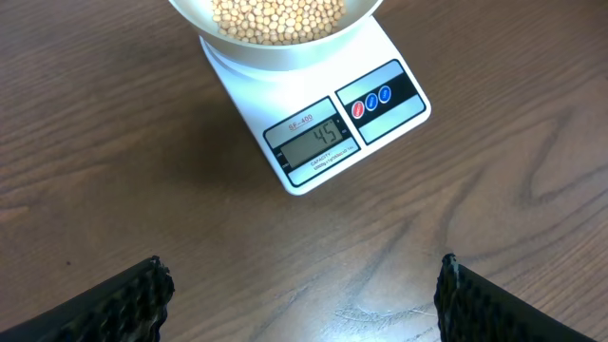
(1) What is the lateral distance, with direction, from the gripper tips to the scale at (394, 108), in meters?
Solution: Right: 0.080 m
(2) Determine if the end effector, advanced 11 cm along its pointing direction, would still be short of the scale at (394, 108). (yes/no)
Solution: Yes
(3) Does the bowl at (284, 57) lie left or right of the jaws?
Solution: Left
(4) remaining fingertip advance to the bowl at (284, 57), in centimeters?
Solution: 14.8 cm
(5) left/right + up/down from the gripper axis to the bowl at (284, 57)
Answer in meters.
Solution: Left: 0.014 m / up: 0.050 m
